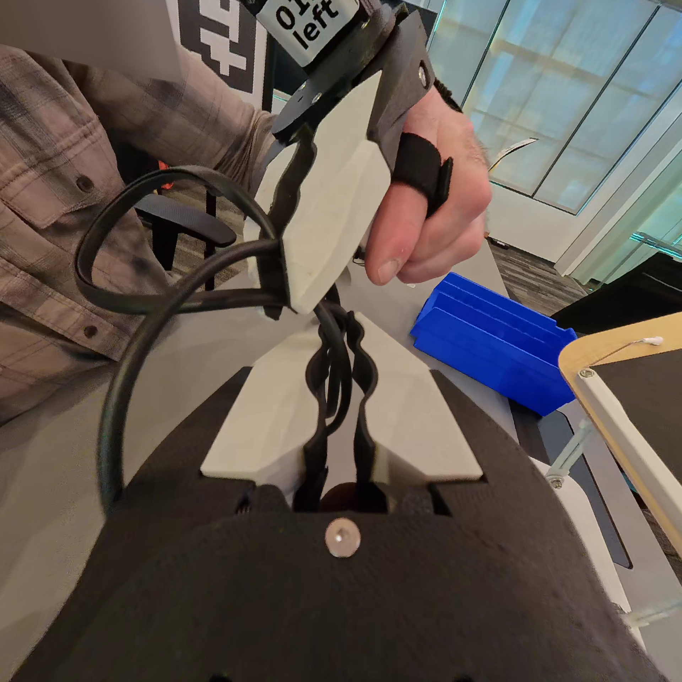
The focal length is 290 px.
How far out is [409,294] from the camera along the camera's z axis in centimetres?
74.3

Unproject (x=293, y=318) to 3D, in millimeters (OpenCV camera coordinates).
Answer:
(-87, -40, 522)

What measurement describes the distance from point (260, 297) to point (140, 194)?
0.068 meters

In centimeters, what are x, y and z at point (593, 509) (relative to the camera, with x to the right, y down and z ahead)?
(35.2, 23.4, 39.9)

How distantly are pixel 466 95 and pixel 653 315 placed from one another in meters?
4.399

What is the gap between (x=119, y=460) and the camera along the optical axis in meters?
0.066

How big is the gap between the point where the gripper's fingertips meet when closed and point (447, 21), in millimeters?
5458

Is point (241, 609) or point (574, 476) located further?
point (574, 476)

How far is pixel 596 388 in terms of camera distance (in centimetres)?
28.7

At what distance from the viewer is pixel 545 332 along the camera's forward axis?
0.626 metres

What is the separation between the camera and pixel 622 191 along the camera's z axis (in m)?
3.888

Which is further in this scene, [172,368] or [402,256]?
[172,368]

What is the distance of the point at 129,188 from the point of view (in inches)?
4.12

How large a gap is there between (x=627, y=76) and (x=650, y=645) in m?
5.684

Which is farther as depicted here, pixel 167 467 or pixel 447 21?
pixel 447 21

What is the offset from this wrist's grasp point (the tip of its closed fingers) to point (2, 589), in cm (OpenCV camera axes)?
(-23.5, 18.7, 4.5)

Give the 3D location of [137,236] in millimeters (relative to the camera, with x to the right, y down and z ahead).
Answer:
(-252, -130, 356)

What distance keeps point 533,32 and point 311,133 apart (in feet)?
17.942

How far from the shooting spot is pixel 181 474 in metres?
0.063

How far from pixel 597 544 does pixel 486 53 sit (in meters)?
5.377

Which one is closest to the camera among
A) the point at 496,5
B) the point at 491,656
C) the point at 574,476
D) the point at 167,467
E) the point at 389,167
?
the point at 491,656

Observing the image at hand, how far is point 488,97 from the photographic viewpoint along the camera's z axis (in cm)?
389.4

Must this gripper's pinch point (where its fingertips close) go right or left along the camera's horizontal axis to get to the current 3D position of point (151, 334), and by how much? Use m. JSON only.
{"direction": "left", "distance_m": 0.046}

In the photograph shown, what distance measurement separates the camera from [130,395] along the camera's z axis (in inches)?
2.61

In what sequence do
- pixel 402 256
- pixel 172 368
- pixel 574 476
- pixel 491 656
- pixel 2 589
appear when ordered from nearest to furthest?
1. pixel 491 656
2. pixel 402 256
3. pixel 2 589
4. pixel 172 368
5. pixel 574 476

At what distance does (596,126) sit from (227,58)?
5289 mm

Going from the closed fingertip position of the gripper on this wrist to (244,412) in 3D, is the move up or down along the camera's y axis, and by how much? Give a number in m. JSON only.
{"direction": "down", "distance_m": 0.034}
